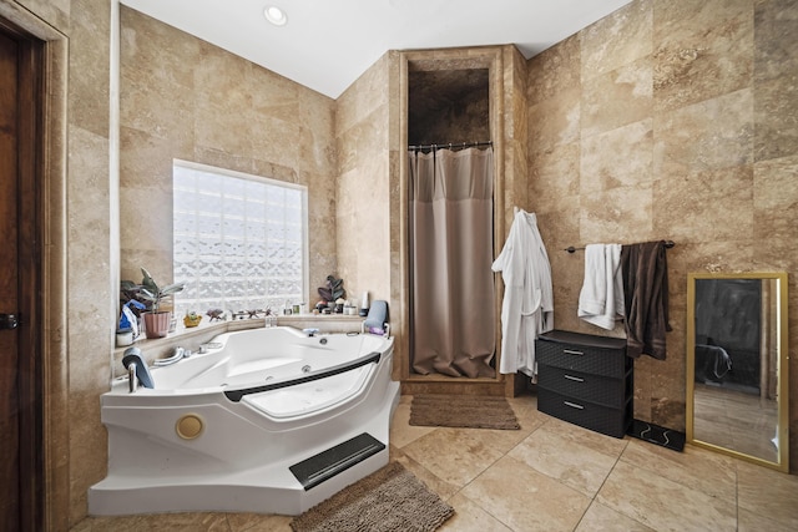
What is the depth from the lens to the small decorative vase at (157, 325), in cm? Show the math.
Edges: (144, 325), (170, 325)
Real size across the line of sight ≈ 17.2 cm
Apparent size = 170 - 144 = 26 px
Focal length ≈ 270 px
Distance = focal length · real size / apparent size = 270 · 17.2 / 26 = 178.6 cm
